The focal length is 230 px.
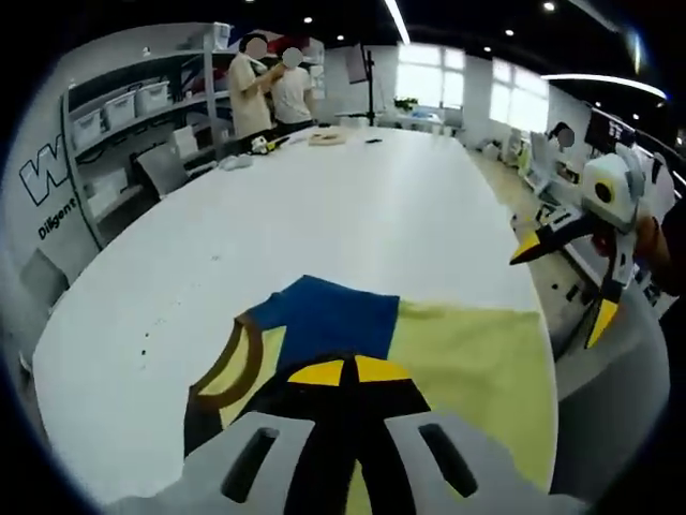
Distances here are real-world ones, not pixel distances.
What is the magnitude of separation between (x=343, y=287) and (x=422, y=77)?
565.7 cm

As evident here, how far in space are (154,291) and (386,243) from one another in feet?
1.511

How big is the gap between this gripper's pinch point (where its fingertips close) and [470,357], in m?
0.200

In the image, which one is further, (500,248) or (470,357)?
(500,248)

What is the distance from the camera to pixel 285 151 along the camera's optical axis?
99.4cm

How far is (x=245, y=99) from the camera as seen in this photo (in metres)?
1.204

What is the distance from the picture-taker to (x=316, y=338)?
262mm

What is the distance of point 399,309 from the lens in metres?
0.286

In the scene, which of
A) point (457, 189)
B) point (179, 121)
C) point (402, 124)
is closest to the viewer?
point (457, 189)

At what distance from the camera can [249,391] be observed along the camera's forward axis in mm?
204

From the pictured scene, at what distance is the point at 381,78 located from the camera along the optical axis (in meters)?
4.035

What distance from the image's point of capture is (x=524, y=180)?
121.79 inches

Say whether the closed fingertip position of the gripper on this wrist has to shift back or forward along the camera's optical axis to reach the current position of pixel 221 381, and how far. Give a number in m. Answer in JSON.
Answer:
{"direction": "forward", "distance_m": 0.084}

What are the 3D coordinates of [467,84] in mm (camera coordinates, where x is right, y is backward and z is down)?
(2712, -3489, -3929)

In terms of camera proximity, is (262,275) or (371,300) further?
(262,275)

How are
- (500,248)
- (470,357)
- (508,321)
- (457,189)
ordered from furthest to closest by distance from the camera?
(457,189), (500,248), (508,321), (470,357)

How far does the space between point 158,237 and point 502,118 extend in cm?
605.5

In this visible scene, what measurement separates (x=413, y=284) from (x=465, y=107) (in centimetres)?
556.1

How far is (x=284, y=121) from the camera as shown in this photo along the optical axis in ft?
5.870

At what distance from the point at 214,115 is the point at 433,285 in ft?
8.246

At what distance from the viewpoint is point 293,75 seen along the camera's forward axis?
1.584 meters

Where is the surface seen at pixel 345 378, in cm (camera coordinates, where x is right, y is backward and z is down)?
(-0.1, -8.5, 5.0)

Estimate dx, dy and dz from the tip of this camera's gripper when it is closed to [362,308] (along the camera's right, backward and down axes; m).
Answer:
(0.021, -0.166, 0.015)

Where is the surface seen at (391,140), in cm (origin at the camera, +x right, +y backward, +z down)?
(24.8, -116.0, -67.1)

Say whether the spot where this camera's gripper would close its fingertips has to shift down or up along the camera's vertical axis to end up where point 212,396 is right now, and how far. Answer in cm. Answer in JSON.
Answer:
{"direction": "down", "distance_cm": 10.8}

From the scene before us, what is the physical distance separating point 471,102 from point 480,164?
5.846ft

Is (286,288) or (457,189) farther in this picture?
(457,189)
